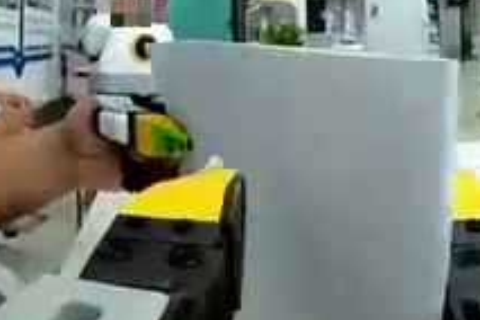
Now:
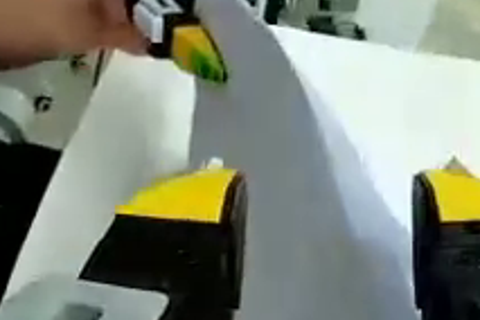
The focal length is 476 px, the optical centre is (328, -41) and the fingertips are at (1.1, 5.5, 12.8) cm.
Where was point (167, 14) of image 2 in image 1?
[131, 112]
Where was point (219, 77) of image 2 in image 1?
[185, 145]
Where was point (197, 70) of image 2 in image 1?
[162, 145]
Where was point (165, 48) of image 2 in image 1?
[131, 142]
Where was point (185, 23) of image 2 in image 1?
[149, 113]
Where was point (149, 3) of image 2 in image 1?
[114, 108]
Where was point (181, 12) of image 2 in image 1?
[145, 111]
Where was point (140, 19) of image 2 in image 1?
[106, 122]
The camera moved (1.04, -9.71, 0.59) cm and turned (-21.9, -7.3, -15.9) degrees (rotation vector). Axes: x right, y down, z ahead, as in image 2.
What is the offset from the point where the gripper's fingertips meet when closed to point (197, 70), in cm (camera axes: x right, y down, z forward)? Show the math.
In image 1: (162, 145)
Lens distortion: large, but it mostly cancels out here
Without the rotation = (162, 145) rotated by (21.9, 7.3, 15.9) degrees = (218, -86)
Disparity in y = -86 - 70 = -156 px
Pixels from centre = -86 - (-41) = -45 px
Depth = (focal length × move down - pixels from centre × move ahead) / disparity = (476 × (-9.71) - (-45) × 0.59) / (-156) = (-4621.96 - (-26.55)) / (-156) = -4595.41 / (-156) = 29.5 cm
Right of the camera ≈ -8.5 cm
Down from the camera ≈ 7.2 cm
From the fingertips = (right, down, depth) - fingertips = (-8.5, 7.2, 29.5) - (1.1, 5.5, 12.8) = (-9.6, 1.7, 16.7) cm
Between the fingers? no
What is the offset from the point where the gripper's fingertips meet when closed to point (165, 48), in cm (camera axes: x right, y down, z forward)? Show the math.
In image 1: (131, 142)
Lens distortion: large, but it mostly cancels out here
Without the rotation = (131, 142) rotated by (21.9, 7.3, 15.9) degrees = (192, -96)
Disparity in y = -96 - 48 = -144 px
Pixels from centre = -96 - (-41) = -55 px
Depth = (focal length × move down - pixels from centre × move ahead) / disparity = (476 × (-9.71) - (-55) × 0.59) / (-144) = (-4621.96 - (-32.45)) / (-144) = -4589.51 / (-144) = 31.9 cm
Right of the camera ≈ -11.5 cm
Down from the camera ≈ 6.3 cm
From the fingertips = (right, down, depth) - fingertips = (-11.5, 6.3, 31.9) - (1.1, 5.5, 12.8) = (-12.6, 0.8, 19.1) cm
Between the fingers? no
